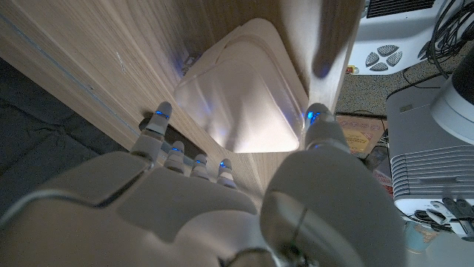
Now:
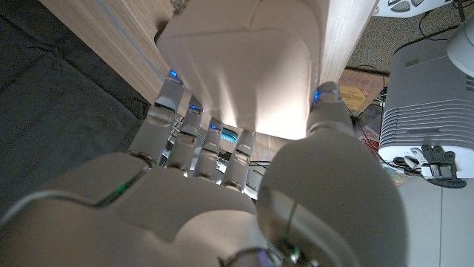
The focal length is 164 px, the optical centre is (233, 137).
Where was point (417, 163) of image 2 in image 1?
[443, 218]
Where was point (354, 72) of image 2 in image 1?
[351, 117]
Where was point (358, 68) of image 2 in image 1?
[355, 113]
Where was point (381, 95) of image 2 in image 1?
[383, 137]
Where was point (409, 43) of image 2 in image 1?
[399, 90]
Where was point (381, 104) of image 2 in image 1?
[386, 145]
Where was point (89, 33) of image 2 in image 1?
[89, 115]
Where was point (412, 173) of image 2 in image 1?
[442, 229]
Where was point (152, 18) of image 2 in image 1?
[137, 109]
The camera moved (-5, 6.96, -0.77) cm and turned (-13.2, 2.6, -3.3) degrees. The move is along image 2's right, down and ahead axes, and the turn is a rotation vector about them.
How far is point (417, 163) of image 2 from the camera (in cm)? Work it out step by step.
Same point in image 1: (443, 218)
Lens distortion: small, but non-square pixels can throw off triangulation
Depth by eye: about 72.5 cm
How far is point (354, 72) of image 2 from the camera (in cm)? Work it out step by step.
Same point in image 1: (351, 117)
Lens distortion: small, but non-square pixels can throw off triangulation
Depth by eye: about 111.4 cm
